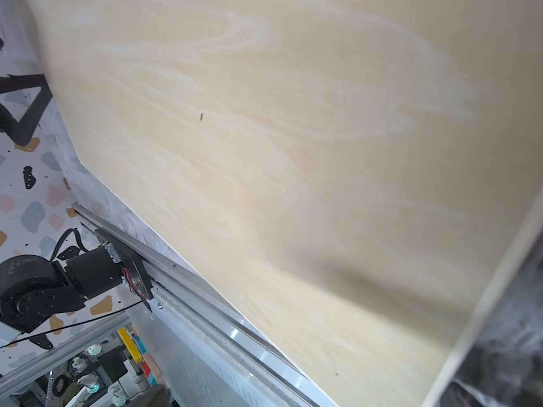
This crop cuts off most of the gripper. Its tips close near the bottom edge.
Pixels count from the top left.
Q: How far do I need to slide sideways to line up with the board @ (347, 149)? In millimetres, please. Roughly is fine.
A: Right 12 millimeters
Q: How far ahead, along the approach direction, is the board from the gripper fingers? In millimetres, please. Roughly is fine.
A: 24 millimeters
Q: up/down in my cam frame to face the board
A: Up
